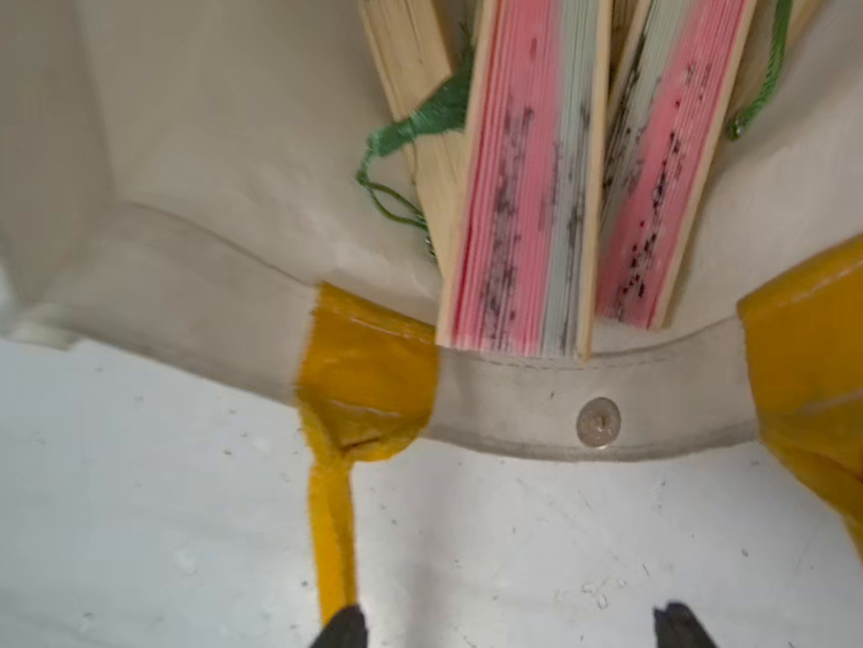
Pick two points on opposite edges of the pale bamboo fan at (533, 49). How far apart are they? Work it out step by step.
Physical size ≈ 3.4 cm
Edge pixels: (478, 45), (606, 55)
Size in the image = √((606 − 478)² + (55 − 45)²) = 128 px
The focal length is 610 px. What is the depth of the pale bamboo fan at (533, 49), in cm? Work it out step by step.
Distance = focal length × physical size / size in the image = 610 × 3.4 / 128 = 16.2 cm
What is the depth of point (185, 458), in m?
0.227
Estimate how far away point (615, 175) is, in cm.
16.7
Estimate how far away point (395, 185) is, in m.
0.189
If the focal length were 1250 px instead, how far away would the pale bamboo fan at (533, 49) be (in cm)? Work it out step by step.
Distance = focal length × physical size / size in the image = 1250 × 3.4 / 128 = 33.2 cm
